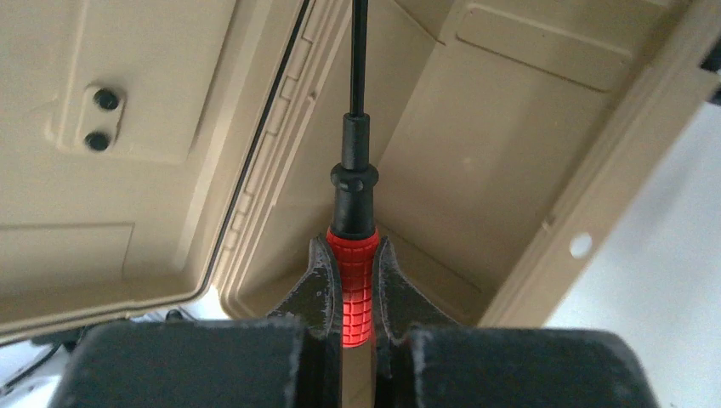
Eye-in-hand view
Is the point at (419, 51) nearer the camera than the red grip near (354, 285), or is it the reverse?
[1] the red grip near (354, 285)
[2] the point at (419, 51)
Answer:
1
